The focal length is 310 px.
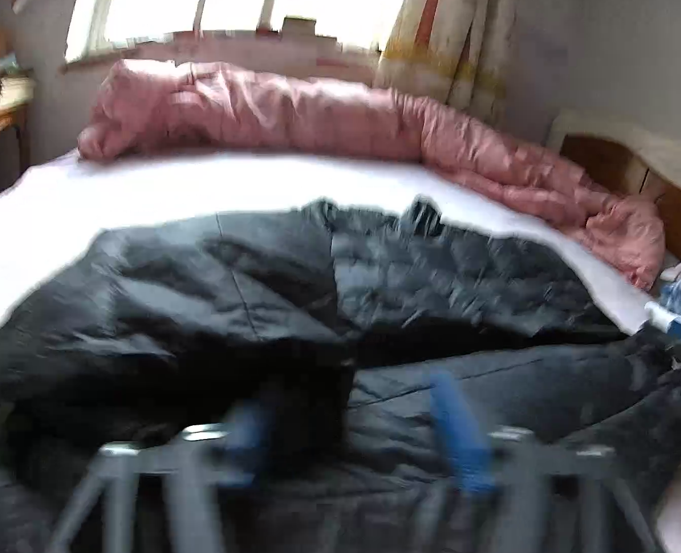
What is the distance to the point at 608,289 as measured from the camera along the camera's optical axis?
0.424m

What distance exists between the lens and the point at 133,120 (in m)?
0.534

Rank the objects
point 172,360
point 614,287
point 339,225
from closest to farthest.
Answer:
point 172,360
point 339,225
point 614,287

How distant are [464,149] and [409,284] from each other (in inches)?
26.55

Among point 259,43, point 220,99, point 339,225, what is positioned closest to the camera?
point 339,225

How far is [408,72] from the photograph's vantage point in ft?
2.931

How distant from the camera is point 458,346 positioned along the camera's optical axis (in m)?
0.209

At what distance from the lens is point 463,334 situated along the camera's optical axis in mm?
213

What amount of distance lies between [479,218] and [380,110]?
459 mm

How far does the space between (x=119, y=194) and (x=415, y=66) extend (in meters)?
0.977

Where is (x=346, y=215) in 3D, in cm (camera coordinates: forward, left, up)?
(35.6, -0.7, 7.0)

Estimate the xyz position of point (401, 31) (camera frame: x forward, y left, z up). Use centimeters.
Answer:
(81.2, -19.7, 85.0)

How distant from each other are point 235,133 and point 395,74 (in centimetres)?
61.2

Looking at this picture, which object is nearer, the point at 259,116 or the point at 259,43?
the point at 259,116

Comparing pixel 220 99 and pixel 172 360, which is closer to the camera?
pixel 172 360

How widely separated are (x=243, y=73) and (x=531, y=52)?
127.0cm

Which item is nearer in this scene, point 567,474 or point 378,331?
point 567,474

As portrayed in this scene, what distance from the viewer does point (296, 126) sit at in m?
0.715

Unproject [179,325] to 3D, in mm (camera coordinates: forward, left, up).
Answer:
(90, 52, -15)

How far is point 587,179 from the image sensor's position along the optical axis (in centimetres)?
73.7

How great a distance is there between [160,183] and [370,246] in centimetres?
36.9

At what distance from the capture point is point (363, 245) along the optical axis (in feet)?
1.045

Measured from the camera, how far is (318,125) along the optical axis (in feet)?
2.401
